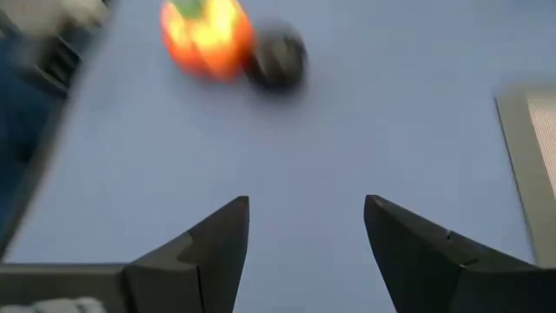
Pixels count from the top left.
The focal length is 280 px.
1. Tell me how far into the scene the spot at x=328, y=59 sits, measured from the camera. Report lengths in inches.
11.2 inches.
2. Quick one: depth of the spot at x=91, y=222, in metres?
0.251 metres.
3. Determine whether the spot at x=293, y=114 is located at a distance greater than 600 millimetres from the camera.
No.
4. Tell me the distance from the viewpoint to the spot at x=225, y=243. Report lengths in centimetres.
7.3 centimetres.
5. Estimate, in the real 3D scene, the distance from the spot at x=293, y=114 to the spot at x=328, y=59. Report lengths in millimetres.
72 millimetres.
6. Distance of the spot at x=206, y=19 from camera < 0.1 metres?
No.
